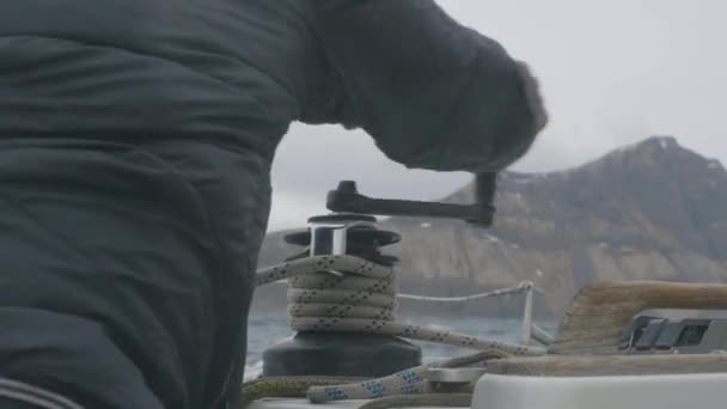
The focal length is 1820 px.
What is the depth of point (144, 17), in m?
2.436
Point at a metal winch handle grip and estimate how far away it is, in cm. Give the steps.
Position in the image: (414, 207)
Edges: (327, 201), (494, 208)
Apparent size = √((494 - 327)² + (208 - 201)²) = 167 px
Actual size ≈ 27.0 cm
Depth = focal length · actual size / apparent size = 1820 · 27.0 / 167 = 294.3 cm
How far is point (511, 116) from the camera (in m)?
2.831
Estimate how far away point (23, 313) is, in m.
2.260
